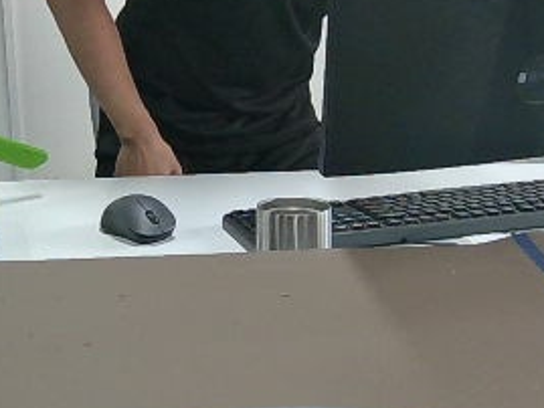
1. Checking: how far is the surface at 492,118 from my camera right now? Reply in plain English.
Approximately 0.79 meters.
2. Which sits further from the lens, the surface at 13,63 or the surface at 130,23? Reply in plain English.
The surface at 13,63 is more distant.
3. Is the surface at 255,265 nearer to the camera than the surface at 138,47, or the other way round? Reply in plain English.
The surface at 255,265, by the look of it.
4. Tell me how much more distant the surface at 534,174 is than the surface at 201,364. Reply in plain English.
Depth difference is 0.79 meters.
